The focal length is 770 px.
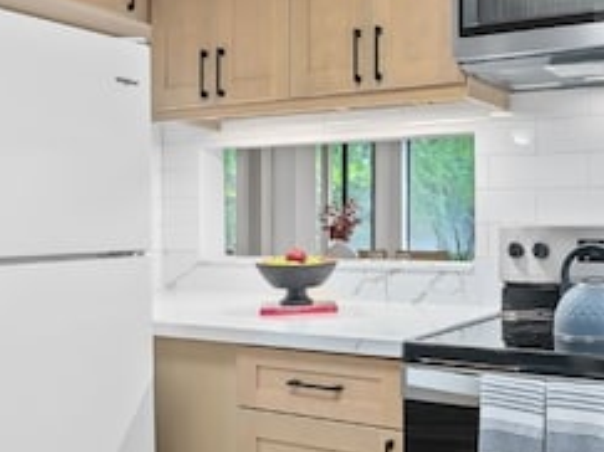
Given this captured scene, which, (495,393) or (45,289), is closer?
(495,393)

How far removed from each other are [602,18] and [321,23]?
94 cm

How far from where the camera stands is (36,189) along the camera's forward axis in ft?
6.25

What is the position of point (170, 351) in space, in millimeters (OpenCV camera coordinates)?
(-347, 355, 2363)

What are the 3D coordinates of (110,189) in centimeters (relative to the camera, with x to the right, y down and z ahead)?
(-44, -9, 206)

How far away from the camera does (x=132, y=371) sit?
214cm

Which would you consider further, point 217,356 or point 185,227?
point 185,227

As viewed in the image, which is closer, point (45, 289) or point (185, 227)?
point (45, 289)

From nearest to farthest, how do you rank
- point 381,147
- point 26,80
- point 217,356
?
point 26,80 → point 217,356 → point 381,147

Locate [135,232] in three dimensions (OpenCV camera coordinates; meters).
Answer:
(-0.40, 0.01, 2.13)

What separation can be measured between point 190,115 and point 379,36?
806 millimetres

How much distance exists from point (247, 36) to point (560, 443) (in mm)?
1674

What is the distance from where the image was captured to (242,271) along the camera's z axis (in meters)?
3.07

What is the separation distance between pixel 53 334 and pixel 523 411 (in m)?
1.08

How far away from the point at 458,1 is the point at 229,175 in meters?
1.44

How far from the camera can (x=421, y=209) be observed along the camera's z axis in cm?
279

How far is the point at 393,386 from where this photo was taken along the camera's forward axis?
1856 mm

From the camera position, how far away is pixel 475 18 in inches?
77.2

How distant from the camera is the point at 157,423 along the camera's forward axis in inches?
95.0

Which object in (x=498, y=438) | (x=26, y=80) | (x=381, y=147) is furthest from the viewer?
(x=381, y=147)

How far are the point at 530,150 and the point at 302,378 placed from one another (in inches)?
37.4

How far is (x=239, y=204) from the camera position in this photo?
3.20 m

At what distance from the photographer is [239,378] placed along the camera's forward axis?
2171 millimetres
